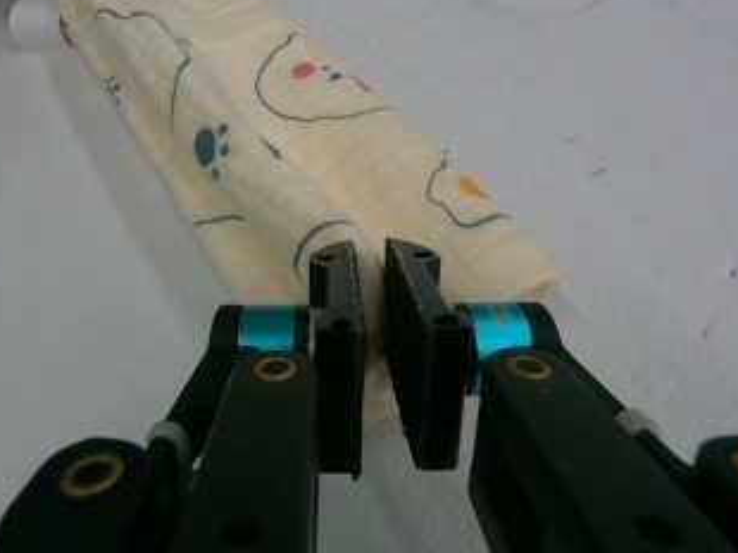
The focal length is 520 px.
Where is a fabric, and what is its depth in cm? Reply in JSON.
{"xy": [322, 153], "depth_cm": 15.6}
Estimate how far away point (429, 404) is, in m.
0.08
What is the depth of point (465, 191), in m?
0.13
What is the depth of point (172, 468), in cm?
6.2
